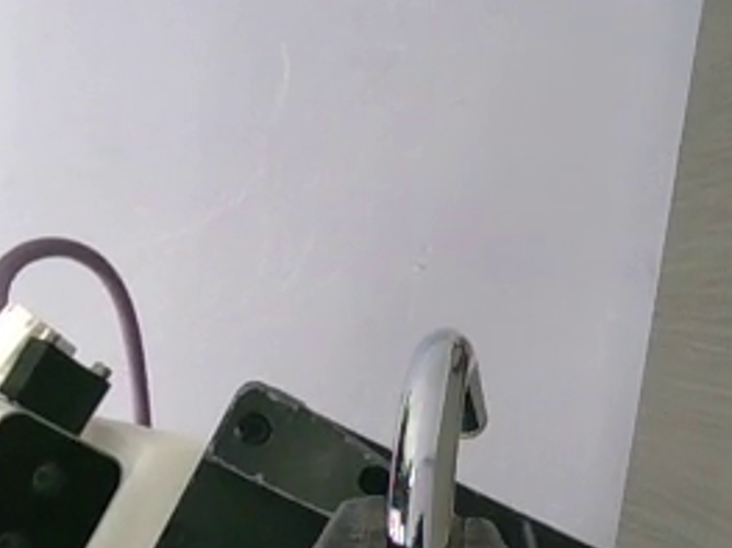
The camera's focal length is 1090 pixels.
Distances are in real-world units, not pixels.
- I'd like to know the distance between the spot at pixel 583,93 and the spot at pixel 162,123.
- 32cm
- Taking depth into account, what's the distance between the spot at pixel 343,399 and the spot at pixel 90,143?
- 27cm
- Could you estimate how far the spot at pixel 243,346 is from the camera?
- 84cm
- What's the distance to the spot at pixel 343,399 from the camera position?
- 85cm
